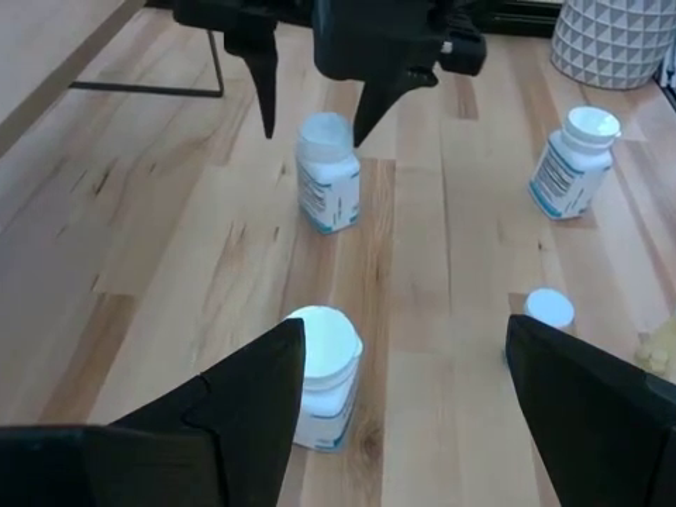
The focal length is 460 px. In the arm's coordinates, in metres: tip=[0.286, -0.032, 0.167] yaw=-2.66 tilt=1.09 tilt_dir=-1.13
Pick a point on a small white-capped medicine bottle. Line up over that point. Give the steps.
Small white-capped medicine bottle: pixel (333, 338)
Going straight down, the gripper lands: below the picture
Error right in the picture ~ -0.018 m
Error up in the picture ~ 0.058 m
Picture right, in the arm's axes = (cos(yaw), sin(yaw)) = (cos(-2.66), sin(-2.66)) = (-0.886, -0.463)
Picture up, in the arm's axes = (-sin(yaw), cos(yaw)) = (0.463, -0.886)
Move = error right * picture right + error up * picture up = -0.018 * (-0.886, -0.463) + 0.058 * (0.463, -0.886) = (0.043, -0.043) m
New position = tip + move = (0.286, -0.032) + (0.043, -0.043) = (0.329, -0.075) m
Distance to move = sqrt(0.043**2 + (-0.043)**2) = 0.061 m
Lined up to begin with (within 0.02 m)? 0.061 >= 0.02, so no
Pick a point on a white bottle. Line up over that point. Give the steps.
White bottle: pixel (576, 159)
Going straight down, the gripper lands: below the picture
Error right in the picture ~ 0.165 m
Error up in the picture ~ 0.238 m
Picture right, in the arm's axes = (cos(yaw), sin(yaw)) = (cos(-2.66), sin(-2.66)) = (-0.886, -0.463)
Picture up, in the arm's axes = (-sin(yaw), cos(yaw)) = (0.463, -0.886)
Move = error right * picture right + error up * picture up = 0.165 * (-0.886, -0.463) + 0.238 * (0.463, -0.886) = (-0.036, -0.287) m
New position = tip + move = (0.286, -0.032) + (-0.036, -0.287) = (0.250, -0.319) m
Distance to move = sqrt((-0.036)**2 + (-0.287)**2) = 0.289 m
Lined up to begin with (within 0.02 m)? 0.289 >= 0.02, so no
